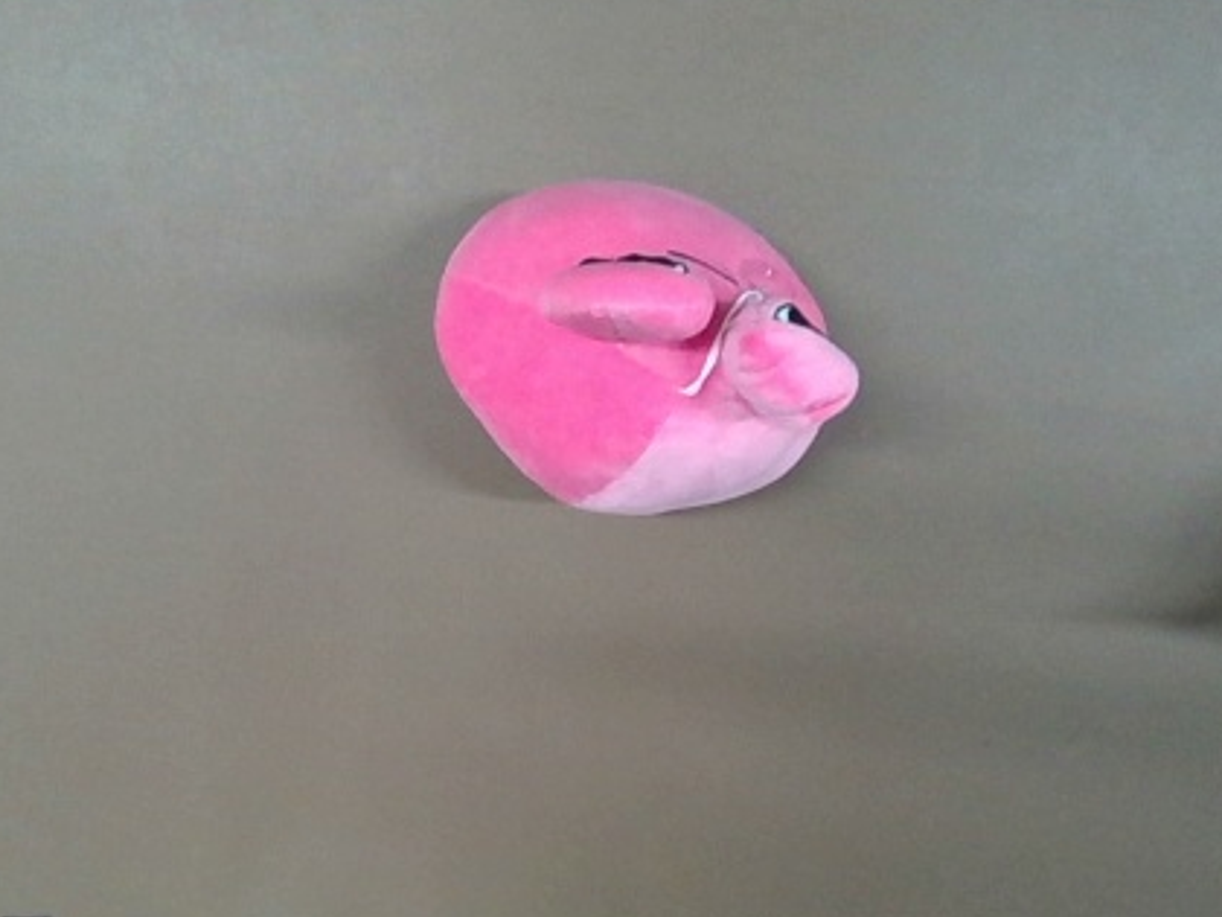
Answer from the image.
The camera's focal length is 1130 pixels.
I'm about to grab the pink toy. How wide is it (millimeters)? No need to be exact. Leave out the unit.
176

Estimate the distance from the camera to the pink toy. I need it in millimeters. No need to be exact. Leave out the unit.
437

